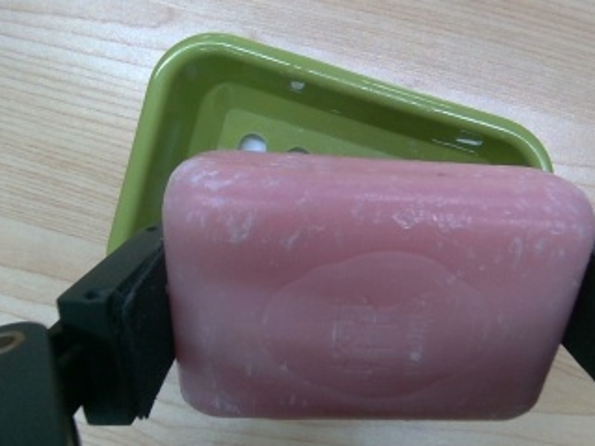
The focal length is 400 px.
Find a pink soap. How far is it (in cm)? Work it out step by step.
Location: (376, 277)
Endpoints: (170, 281), (575, 296)
Size in pixels = sqrt((575 - 170)**2 + (296 - 281)**2) = 405 px
Physical size ~ 7.4 cm
Depth = focal length * physical size / size in pixels = 400 * 7.4 / 405 = 7.3 cm
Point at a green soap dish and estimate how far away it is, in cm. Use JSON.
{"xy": [237, 93], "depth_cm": 14.2}
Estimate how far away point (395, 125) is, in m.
0.135
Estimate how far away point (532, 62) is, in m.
0.154
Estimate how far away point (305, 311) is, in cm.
7.0
